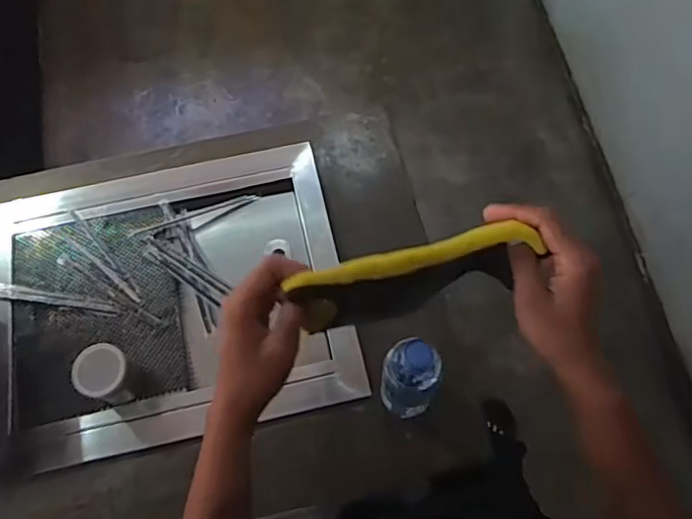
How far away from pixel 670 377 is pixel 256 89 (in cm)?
174.7

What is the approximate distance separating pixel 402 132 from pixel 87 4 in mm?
1355

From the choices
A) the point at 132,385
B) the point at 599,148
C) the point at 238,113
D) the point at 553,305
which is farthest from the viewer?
the point at 238,113

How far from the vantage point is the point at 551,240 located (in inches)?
18.68

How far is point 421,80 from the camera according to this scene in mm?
2229

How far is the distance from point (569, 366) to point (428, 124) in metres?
1.847

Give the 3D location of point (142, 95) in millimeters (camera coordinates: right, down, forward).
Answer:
(-761, -612, 2102)

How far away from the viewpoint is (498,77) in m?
2.081

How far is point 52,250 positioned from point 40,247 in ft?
0.073

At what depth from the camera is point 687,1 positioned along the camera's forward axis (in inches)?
60.89

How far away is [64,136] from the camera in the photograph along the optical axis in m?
2.069

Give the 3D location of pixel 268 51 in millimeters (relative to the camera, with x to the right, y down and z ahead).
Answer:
(-325, -876, 2361)

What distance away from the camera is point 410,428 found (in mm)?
778

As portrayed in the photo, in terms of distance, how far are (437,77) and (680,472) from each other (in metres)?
1.562

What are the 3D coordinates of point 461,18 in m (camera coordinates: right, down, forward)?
(0.468, -0.976, 2.276)

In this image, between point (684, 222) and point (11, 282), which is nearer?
point (11, 282)

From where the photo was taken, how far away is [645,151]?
5.783 ft

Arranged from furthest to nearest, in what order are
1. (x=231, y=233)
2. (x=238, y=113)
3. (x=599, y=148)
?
1. (x=238, y=113)
2. (x=599, y=148)
3. (x=231, y=233)

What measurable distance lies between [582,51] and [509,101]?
325 millimetres

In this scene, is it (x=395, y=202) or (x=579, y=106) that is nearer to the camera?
(x=395, y=202)

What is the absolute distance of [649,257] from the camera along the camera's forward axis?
5.849 ft

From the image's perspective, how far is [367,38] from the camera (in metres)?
2.349
